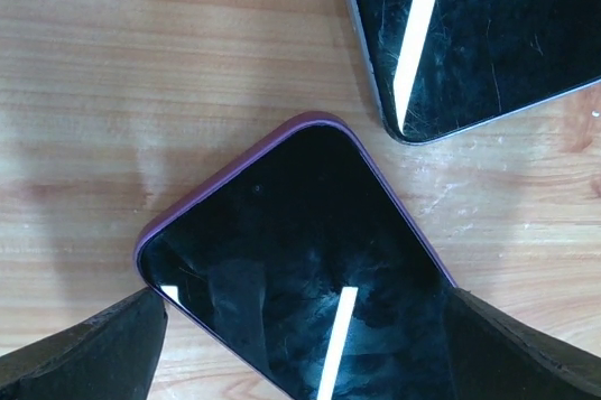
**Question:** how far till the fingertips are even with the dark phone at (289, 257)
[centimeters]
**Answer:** 0.5 cm or so.

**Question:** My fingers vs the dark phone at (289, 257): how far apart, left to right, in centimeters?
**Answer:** Around 0.4 cm to the left.

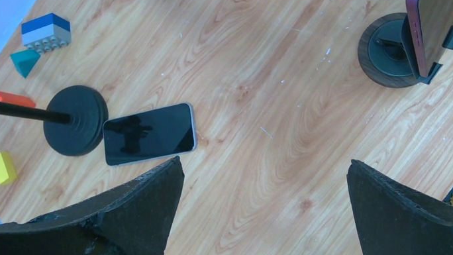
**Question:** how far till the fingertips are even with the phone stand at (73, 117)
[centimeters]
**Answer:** 20.8 cm or so.

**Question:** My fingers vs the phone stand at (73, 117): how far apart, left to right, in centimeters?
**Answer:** Around 29.7 cm to the left.

